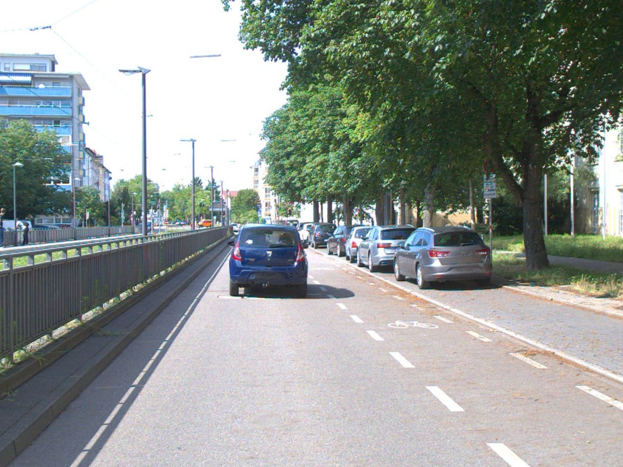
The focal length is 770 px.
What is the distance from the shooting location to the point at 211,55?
3234cm

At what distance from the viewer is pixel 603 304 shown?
13.9 meters

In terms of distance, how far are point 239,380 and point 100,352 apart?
1.78 m

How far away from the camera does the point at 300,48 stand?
62.1ft

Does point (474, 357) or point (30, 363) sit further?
point (474, 357)

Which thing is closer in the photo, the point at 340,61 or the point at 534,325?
the point at 534,325

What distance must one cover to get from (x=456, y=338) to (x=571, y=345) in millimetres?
1489

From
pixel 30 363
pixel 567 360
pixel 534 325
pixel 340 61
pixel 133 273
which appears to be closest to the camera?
pixel 30 363

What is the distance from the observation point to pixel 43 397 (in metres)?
6.37

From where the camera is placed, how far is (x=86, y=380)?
23.5 feet

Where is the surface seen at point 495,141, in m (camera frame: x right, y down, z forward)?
(5.06, -2.42, 21.29)

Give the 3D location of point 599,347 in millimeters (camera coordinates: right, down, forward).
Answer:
(3640, 1370, 9815)

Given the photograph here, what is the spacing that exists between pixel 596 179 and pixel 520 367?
52.3m

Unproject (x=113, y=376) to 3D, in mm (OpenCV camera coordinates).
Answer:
(-2000, 1374, 7785)

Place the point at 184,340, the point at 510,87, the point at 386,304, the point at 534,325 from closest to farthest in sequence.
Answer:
the point at 184,340 < the point at 534,325 < the point at 386,304 < the point at 510,87

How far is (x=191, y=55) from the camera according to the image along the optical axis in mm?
32371

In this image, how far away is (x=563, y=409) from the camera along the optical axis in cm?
663

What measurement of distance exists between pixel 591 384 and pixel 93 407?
4762 millimetres

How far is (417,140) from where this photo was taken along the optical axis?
23096 millimetres

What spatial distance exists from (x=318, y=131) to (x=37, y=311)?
4047 centimetres

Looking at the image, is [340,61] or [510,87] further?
[510,87]

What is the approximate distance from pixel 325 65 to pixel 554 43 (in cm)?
651

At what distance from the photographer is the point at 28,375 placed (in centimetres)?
684
